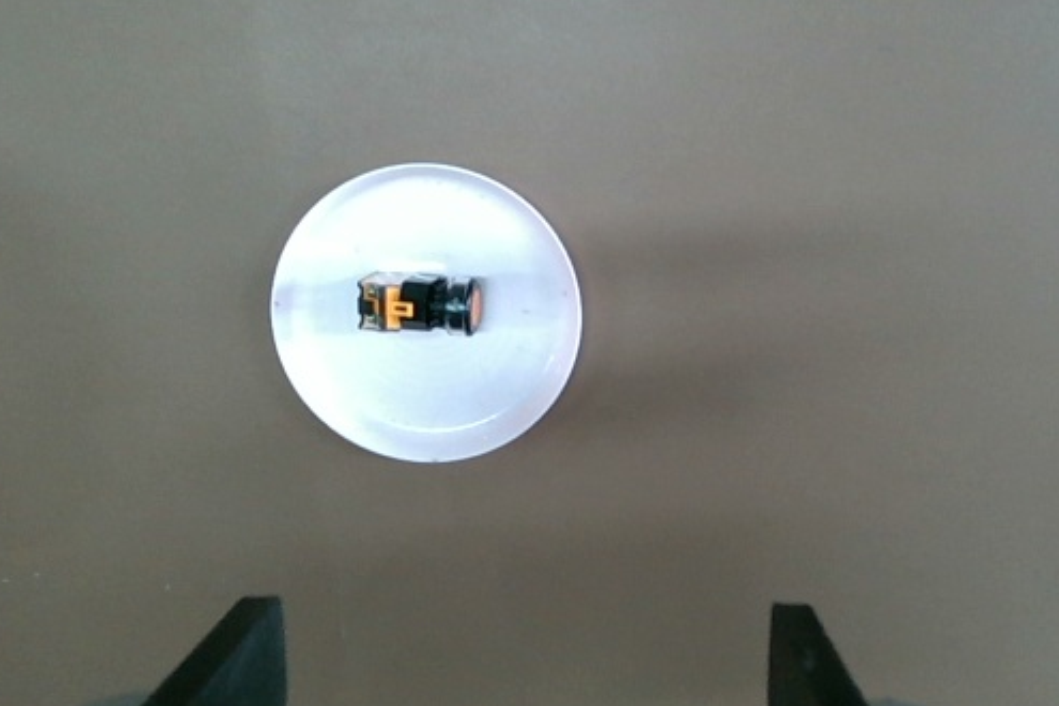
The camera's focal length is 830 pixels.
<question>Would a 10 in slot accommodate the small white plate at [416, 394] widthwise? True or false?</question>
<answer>True</answer>
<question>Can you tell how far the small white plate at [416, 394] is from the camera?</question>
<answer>52.5 cm</answer>
